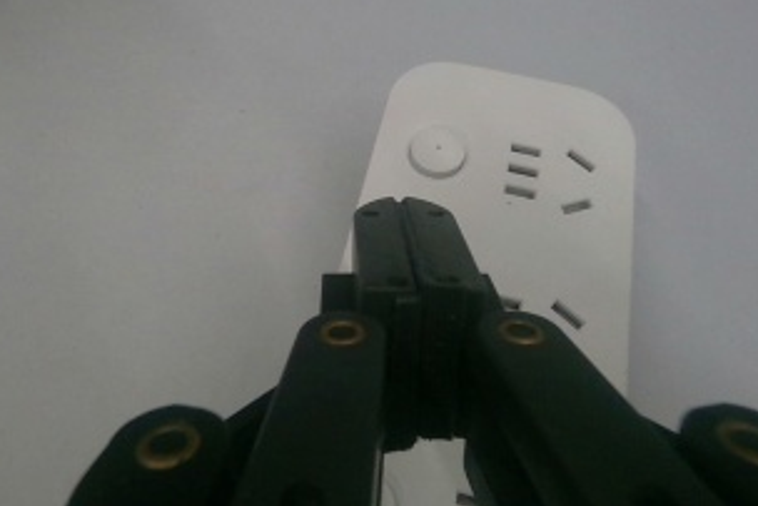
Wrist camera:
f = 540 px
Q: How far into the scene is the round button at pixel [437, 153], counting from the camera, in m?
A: 0.139 meters.
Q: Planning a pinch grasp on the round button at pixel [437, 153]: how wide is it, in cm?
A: 1.4 centimeters.
